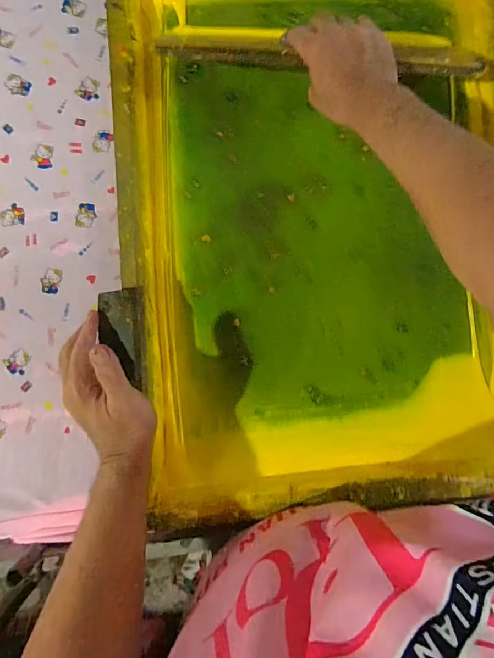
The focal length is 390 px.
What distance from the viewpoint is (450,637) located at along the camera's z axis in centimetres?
22.2

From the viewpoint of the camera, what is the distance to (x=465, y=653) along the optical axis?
212 mm

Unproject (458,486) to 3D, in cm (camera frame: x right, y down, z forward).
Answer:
(24.9, 17.1, 48.6)

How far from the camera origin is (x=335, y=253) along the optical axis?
0.500 metres

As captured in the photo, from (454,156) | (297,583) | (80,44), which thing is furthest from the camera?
(80,44)

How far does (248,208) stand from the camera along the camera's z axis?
19.43 inches

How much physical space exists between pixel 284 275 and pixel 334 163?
0.542 feet

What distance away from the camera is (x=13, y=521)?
0.561 m

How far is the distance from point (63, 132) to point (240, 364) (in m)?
0.385

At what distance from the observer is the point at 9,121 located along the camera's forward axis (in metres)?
0.481

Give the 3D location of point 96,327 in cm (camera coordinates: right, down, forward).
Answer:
(-16.5, -1.2, 44.6)

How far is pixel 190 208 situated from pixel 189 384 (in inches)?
8.97

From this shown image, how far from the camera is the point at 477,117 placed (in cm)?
46.8

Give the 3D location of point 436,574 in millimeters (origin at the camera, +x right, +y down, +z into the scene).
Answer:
(108, 131, 244)

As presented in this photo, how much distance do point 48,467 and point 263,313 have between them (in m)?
0.328

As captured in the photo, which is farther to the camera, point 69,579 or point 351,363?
point 351,363

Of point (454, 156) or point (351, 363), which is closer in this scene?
point (454, 156)

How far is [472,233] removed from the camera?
0.298 meters

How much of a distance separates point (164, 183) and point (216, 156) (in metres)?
0.078

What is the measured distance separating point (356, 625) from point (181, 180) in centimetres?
45.8

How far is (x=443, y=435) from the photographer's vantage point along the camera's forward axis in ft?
1.642

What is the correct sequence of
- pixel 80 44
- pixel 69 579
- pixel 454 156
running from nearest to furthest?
1. pixel 454 156
2. pixel 69 579
3. pixel 80 44
